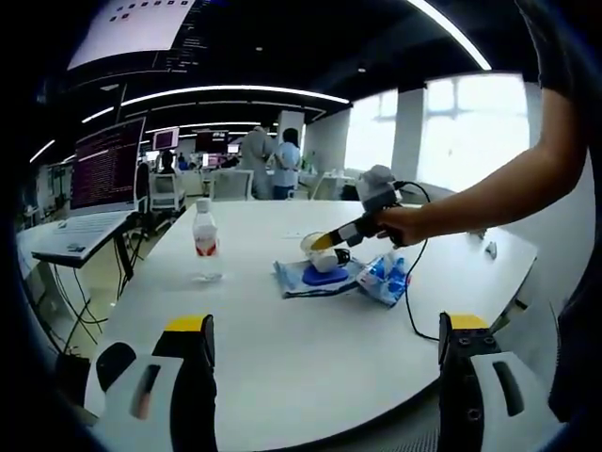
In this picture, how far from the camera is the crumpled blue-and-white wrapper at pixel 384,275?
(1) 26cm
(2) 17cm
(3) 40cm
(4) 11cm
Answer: 3
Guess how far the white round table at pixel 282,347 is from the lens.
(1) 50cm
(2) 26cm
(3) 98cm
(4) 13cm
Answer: 2
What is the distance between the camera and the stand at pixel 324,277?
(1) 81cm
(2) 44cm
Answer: 2
